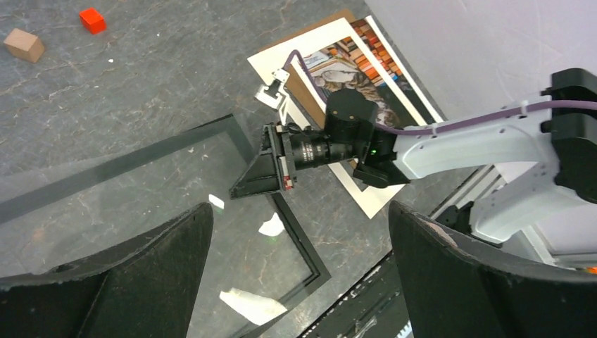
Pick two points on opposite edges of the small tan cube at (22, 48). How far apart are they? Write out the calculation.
True size ≈ 4.0 cm
Endpoints: (19, 58), (28, 33)
Size in pixels = √((28 − 19)² + (58 − 33)²) = 27 px
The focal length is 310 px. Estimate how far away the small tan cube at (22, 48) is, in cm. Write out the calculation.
Depth = focal length × true size / size in pixels = 310 × 4.0 / 27 = 45.9 cm
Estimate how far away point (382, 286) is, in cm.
56.2
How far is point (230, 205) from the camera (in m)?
0.507
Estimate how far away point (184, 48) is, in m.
0.564
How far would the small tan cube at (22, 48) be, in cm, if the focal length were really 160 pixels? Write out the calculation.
Depth = focal length × true size / size in pixels = 160 × 4.0 / 27 = 23.7 cm
